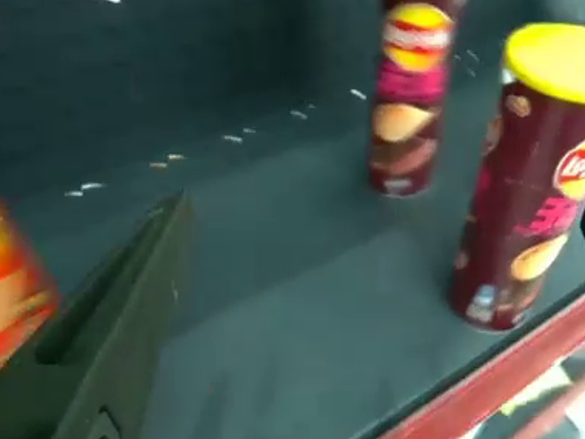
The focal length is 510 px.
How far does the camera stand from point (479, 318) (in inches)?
14.29

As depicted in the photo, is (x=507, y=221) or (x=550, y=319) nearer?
(x=507, y=221)

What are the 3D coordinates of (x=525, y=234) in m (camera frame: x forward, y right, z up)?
(0.297, 0.146, -0.010)

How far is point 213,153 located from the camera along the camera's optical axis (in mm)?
503

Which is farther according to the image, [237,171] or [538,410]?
[538,410]

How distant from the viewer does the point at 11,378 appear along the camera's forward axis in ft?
0.264

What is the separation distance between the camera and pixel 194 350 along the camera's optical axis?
0.381m

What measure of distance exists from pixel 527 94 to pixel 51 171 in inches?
14.52

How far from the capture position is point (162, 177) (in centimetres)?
48.9

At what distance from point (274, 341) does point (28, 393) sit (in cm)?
31.1

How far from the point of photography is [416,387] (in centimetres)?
34.1

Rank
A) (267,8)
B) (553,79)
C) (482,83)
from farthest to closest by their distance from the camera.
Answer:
(482,83) → (267,8) → (553,79)

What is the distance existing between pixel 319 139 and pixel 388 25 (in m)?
0.195

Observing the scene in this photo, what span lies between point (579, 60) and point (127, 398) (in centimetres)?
26.1

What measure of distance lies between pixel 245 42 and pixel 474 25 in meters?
0.292

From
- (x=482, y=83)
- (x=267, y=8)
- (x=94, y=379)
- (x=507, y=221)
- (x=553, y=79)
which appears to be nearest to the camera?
(x=94, y=379)

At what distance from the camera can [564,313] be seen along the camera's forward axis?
1.204ft

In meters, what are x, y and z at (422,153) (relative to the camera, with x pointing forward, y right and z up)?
(0.446, 0.119, 0.060)

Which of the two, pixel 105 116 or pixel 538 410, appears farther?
pixel 538 410

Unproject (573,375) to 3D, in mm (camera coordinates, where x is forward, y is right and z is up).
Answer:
(781, 471, -260)

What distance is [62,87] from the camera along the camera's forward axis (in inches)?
15.99

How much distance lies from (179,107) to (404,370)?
0.967 ft

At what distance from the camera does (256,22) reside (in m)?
0.454
